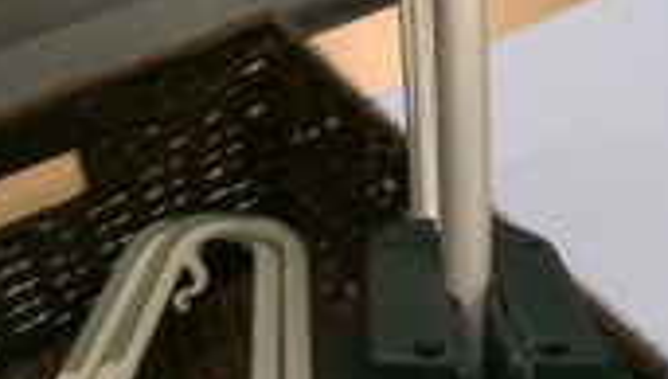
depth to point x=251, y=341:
37 centimetres
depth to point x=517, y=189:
44 centimetres
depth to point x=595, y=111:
49 centimetres
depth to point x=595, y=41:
54 centimetres
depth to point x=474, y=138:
9 centimetres
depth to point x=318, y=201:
37 centimetres
